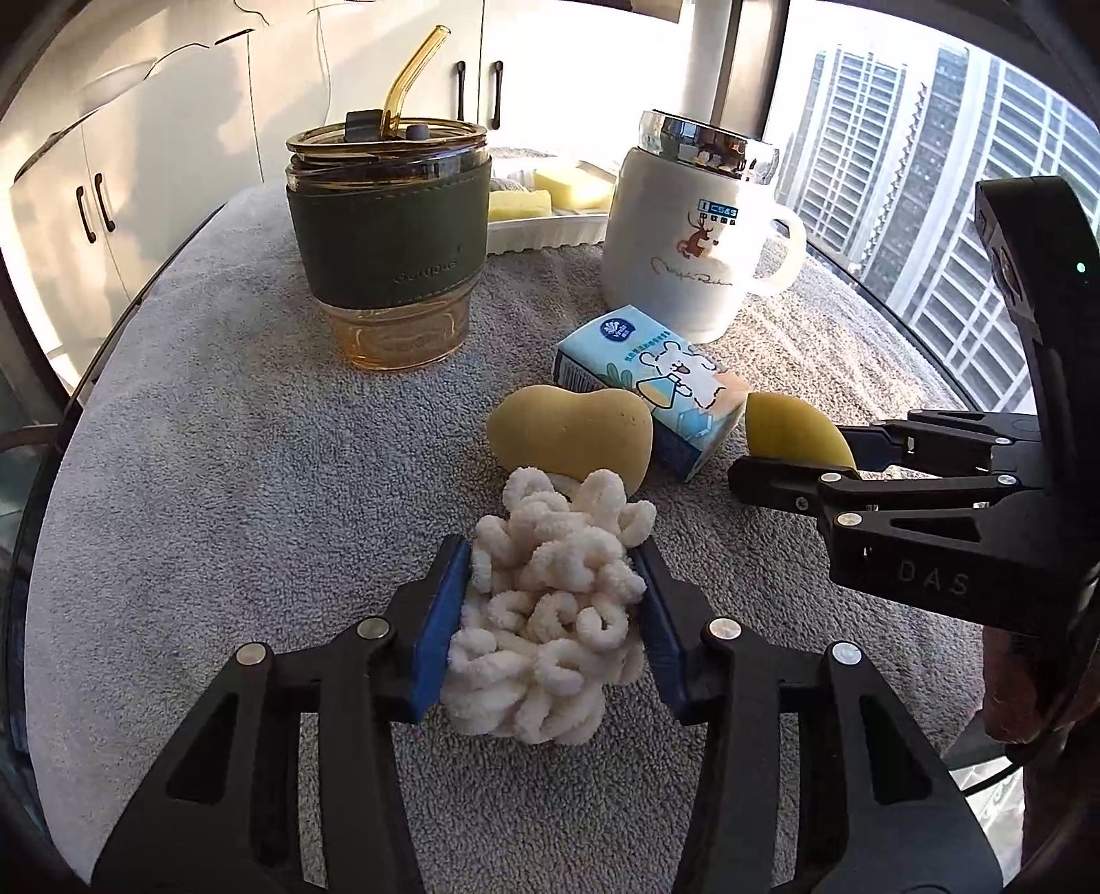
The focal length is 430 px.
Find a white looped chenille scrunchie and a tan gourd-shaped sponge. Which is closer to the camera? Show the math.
White looped chenille scrunchie: at (551, 606), depth ≈ 9.4 cm
Tan gourd-shaped sponge: at (571, 441), depth ≈ 13.5 cm
Compare the depths: 9.4 < 13.5
Answer: white looped chenille scrunchie
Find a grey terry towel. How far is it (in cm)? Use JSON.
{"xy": [207, 482], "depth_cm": 14.2}
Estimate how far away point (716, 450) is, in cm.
17.7
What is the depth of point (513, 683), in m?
0.084
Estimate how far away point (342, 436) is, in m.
0.165
